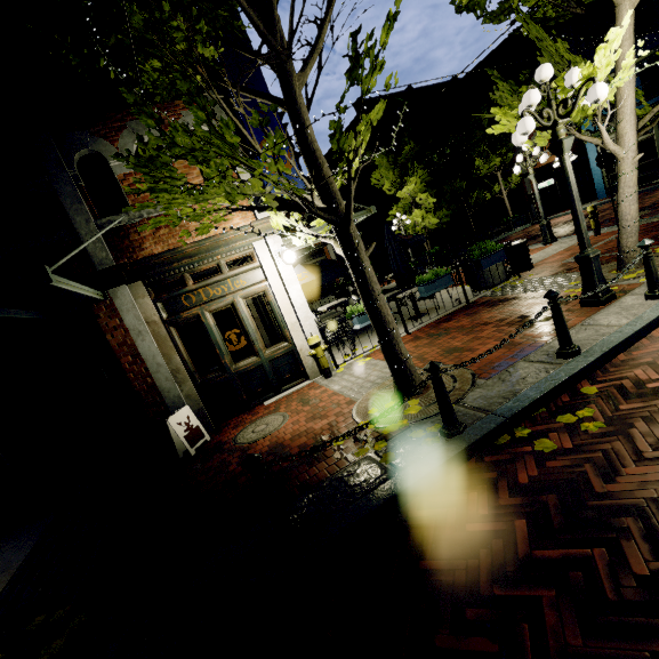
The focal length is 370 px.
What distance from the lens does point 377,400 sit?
5528mm

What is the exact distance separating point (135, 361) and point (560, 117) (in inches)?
317

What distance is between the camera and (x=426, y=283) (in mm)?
8590

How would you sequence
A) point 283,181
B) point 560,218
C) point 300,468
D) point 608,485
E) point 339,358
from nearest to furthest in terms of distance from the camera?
point 608,485 < point 283,181 < point 300,468 < point 339,358 < point 560,218

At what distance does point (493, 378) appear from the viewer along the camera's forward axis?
473cm

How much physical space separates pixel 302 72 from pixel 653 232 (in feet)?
31.8

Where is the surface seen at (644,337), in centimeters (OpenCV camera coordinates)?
(404, 11, 452)

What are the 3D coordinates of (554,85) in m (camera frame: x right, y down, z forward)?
(3.16, -3.41, 5.14)

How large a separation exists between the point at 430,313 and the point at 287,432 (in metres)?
5.82

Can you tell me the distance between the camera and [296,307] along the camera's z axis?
7801 millimetres

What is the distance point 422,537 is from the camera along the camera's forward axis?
2.86 m

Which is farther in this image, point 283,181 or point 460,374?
point 460,374

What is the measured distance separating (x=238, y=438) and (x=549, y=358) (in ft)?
16.5

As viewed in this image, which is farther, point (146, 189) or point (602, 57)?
point (602, 57)

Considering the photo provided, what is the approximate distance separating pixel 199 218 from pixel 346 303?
778 cm

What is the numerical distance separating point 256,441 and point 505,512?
4053 mm

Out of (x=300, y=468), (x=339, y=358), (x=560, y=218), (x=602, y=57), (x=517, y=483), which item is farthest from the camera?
(x=560, y=218)

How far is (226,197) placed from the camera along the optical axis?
421 centimetres

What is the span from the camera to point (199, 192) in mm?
4525

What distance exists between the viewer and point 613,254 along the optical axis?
8523 mm

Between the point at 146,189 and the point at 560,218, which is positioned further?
the point at 560,218

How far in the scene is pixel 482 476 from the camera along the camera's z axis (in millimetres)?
3251

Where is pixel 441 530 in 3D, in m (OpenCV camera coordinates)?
(0.91, 1.63, 2.85)
